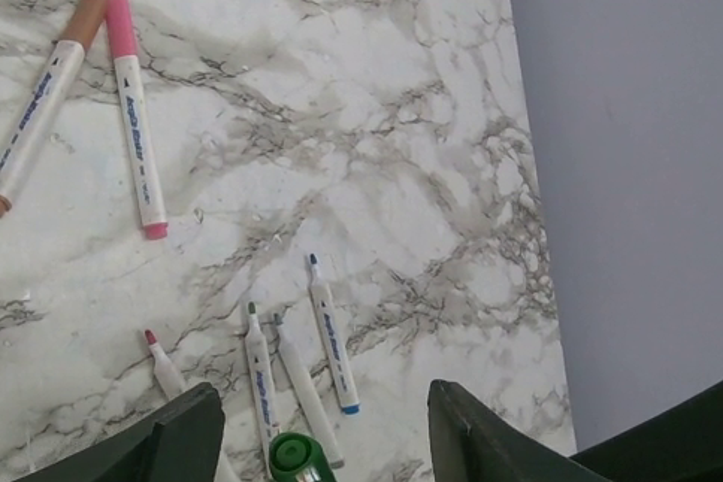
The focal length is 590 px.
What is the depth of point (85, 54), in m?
0.287
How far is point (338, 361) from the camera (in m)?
0.394
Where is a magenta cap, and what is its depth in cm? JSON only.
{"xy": [123, 38], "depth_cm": 29.3}
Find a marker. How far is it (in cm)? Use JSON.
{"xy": [26, 141], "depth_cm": 25.6}
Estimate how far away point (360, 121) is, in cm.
44.0
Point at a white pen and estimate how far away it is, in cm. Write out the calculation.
Pixel: (335, 343)
Endpoints: (310, 256), (353, 414)
Size in pixels = √((353 − 310)² + (414 − 256)²) = 164 px
Real size ≈ 11.1 cm
Depth = focal length × real size / size in pixels = 590 × 11.1 / 164 = 39.9 cm
